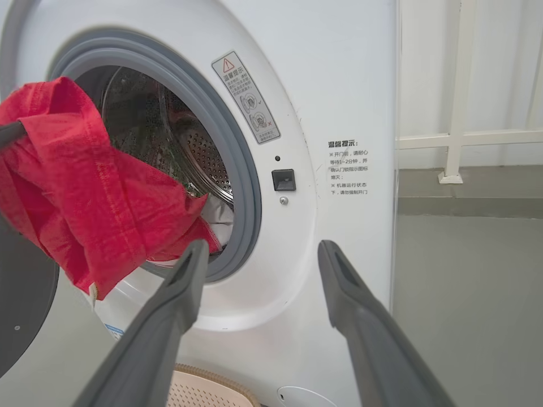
Prompt: How far is pixel (244,267) from where the picture was taken?
Response: 350 mm

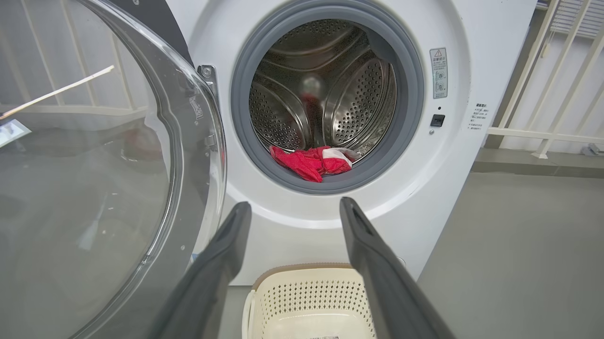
Prompt: How far is pixel (429,218) from where the picture was taken?
Response: 491 mm

